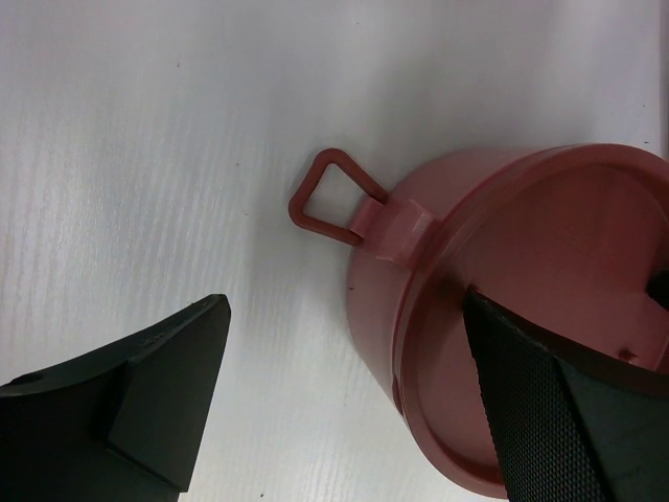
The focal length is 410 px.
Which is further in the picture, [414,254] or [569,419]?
[414,254]

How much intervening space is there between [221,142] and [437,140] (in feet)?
0.323

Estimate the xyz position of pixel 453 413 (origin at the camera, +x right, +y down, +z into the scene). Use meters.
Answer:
(0.042, 0.060, 0.151)

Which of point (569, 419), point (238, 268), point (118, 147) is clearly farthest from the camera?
point (238, 268)

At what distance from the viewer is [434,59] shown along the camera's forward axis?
0.183 metres

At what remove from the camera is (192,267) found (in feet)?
0.588

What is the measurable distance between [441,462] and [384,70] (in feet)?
0.528

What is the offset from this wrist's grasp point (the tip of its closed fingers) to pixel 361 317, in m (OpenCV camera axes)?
(0.008, 0.010, 0.032)

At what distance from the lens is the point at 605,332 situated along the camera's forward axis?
0.165 metres

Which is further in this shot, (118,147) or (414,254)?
(118,147)

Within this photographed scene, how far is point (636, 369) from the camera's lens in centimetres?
8.1

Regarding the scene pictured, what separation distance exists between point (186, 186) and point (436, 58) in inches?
4.89

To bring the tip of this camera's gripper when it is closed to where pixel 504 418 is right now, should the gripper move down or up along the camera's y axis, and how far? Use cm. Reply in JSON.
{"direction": "down", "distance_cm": 2.7}

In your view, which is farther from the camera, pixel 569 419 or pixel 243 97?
pixel 243 97

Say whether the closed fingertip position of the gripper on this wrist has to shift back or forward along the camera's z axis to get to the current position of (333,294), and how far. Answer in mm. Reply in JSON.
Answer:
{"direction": "forward", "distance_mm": 49}

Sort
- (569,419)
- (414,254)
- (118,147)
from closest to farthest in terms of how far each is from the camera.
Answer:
(569,419)
(414,254)
(118,147)

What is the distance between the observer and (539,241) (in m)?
0.145

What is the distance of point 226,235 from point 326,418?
4.30 inches

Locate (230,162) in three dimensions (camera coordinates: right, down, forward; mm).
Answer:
(-46, -38, 173)

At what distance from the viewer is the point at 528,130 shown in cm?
20.2

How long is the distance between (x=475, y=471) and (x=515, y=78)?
175 millimetres

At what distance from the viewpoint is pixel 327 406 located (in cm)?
21.2

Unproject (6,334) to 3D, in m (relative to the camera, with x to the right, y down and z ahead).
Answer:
(-0.139, 0.034, 0.168)

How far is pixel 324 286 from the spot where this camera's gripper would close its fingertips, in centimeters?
4.8

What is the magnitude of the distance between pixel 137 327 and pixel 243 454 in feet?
0.279

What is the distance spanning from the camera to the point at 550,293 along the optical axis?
0.504 ft

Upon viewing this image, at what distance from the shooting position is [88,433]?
2.80 inches
